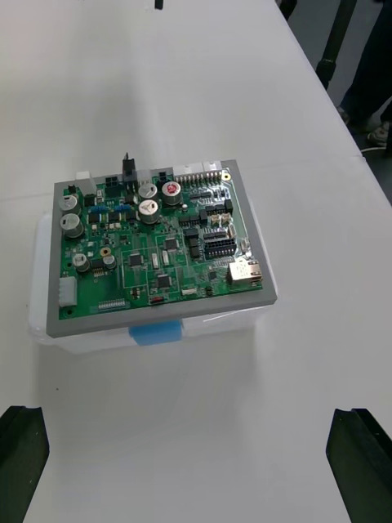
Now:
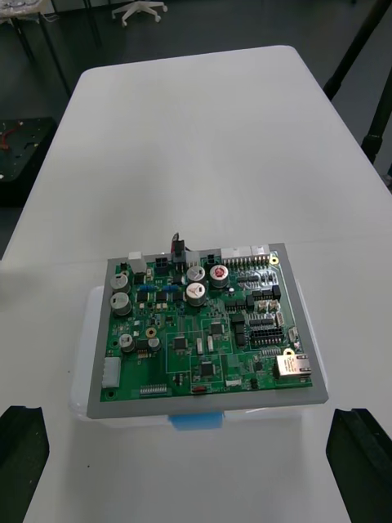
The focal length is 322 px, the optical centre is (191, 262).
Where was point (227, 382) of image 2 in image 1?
[183, 292]
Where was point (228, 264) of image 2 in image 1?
[180, 181]
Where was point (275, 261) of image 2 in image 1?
[227, 177]
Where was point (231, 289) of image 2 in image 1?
[184, 206]
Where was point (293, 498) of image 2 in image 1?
[248, 393]
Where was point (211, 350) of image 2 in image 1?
[166, 263]
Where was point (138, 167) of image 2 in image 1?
[81, 93]
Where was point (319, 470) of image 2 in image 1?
[271, 369]
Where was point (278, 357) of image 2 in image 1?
[231, 264]
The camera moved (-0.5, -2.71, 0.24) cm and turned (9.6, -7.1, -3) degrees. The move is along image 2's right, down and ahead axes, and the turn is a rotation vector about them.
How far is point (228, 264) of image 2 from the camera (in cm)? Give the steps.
Match in image 1: (180, 181)
Lens distortion: small
Without the rotation = (180, 181) rotated by (-9.6, 7.1, 3) degrees = (223, 237)
Disparity in y = 237 - 264 = -27 px
Pixels from centre = 237 - 262 = -25 px
Depth = (focal length × move down - pixels from centre × move ahead) / disparity = (322 × (-2.71) - (-25) × 0.24) / (-27) = (-872.62 - (-6)) / (-27) = -866.62 / (-27) = 32.1 cm
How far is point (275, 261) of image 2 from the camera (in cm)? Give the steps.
Match in image 1: (227, 177)
Lens distortion: small
Without the rotation = (227, 177) rotated by (-9.6, 7.1, 3) degrees = (270, 235)
Disparity in y = 235 - 261 = -26 px
Pixels from centre = 235 - 262 = -27 px
Depth = (focal length × move down - pixels from centre × move ahead) / disparity = (322 × (-2.71) - (-27) × 0.24) / (-26) = (-872.62 - (-6.48)) / (-26) = -866.14 / (-26) = 33.3 cm
